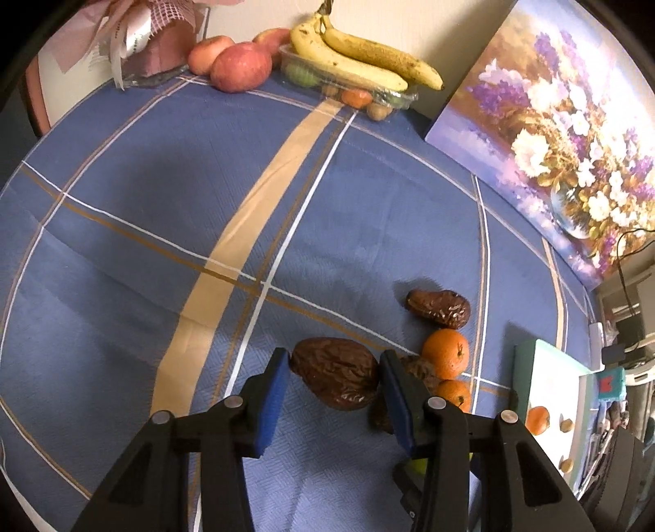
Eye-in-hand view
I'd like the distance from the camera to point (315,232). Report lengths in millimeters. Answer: 188 mm.
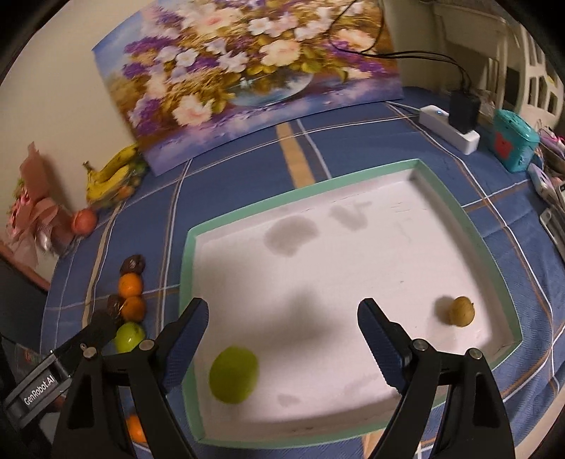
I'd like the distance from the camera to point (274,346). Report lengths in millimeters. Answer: 176 mm.
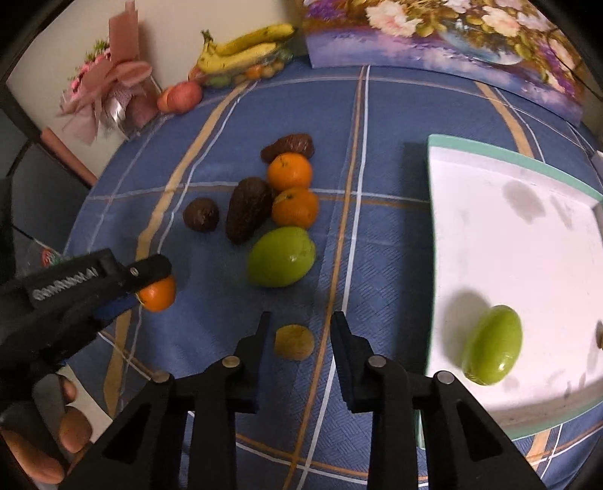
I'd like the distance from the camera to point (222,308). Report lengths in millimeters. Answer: 178 mm.
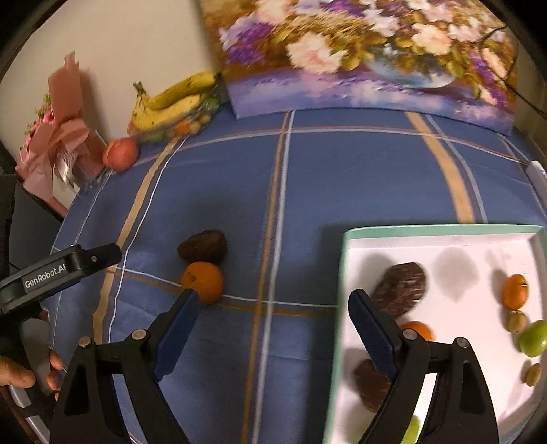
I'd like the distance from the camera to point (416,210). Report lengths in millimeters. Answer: 171 mm.
